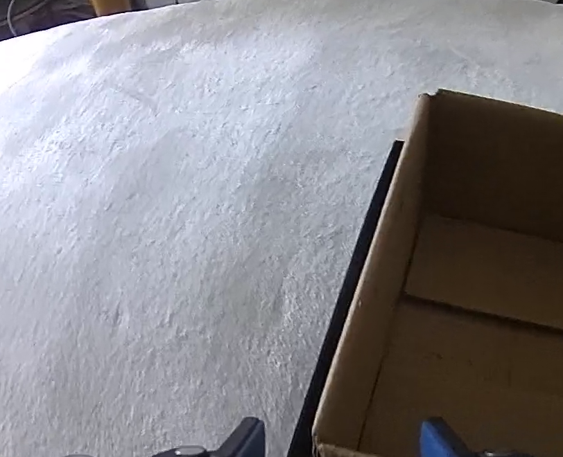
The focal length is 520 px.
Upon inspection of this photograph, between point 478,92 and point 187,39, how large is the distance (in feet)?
1.20

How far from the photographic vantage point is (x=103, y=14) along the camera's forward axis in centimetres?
100.5

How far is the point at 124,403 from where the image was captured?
28.5cm

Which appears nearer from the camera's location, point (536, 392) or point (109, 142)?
point (536, 392)

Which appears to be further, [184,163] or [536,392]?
[184,163]

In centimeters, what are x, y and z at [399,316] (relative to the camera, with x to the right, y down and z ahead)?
(6.5, 4.8, 27.7)

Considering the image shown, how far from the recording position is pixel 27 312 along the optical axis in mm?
351

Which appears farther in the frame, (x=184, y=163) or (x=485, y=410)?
(x=184, y=163)

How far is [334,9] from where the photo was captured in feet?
2.02

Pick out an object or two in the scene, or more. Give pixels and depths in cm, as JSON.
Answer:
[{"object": "white fuzzy cover", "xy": [75, 226], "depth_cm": 40.5}, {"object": "open brown cardboard box", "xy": [525, 329], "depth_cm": 25.9}]

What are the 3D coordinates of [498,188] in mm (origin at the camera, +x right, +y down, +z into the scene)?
(124, -26, 280)

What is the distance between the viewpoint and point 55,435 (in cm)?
28.1

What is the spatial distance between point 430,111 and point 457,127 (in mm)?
17

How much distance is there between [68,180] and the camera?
1.494 ft

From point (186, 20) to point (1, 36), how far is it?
36.61 inches

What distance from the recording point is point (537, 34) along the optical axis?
20.54 inches

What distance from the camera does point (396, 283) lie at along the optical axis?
0.25 metres

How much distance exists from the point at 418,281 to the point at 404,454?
10.3 centimetres
